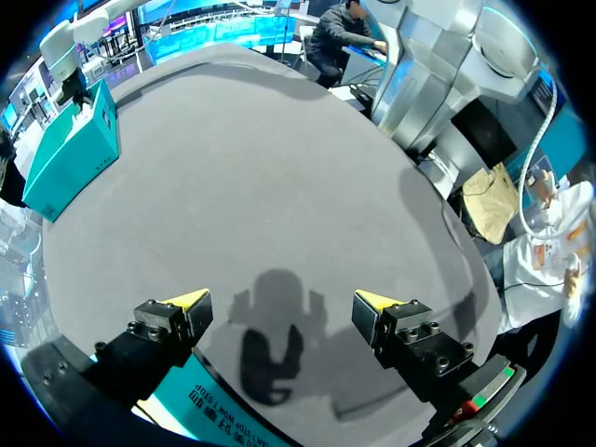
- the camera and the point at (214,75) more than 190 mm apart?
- Yes
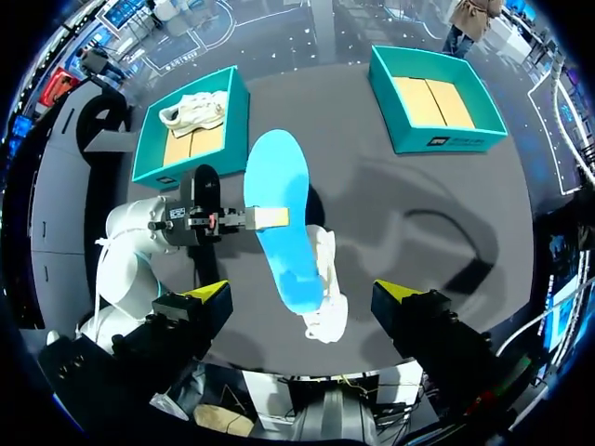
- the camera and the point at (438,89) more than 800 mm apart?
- No
